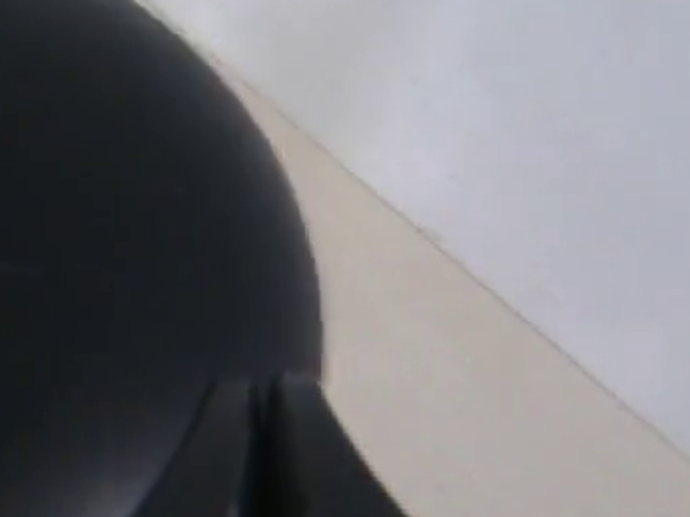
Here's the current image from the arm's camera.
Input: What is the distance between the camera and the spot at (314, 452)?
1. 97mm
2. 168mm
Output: 1
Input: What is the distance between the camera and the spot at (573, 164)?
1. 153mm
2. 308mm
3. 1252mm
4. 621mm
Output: 4
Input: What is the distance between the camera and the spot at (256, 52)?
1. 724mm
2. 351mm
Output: 1
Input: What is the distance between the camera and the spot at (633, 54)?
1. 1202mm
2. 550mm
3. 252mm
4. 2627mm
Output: 2
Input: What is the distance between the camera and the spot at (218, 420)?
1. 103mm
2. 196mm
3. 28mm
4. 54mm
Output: 1
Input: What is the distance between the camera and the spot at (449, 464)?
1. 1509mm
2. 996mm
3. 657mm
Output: 3
